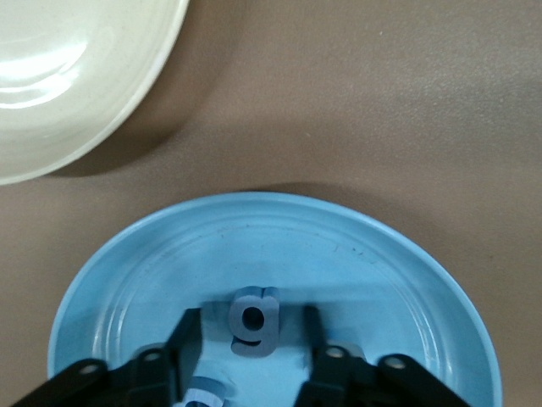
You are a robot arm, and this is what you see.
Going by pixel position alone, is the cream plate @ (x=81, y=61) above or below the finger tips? above
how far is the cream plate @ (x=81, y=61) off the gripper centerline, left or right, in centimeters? 7.0 centimeters left
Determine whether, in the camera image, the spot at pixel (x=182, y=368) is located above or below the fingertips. below
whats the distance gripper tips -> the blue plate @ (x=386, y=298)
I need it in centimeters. 6.7 centimeters
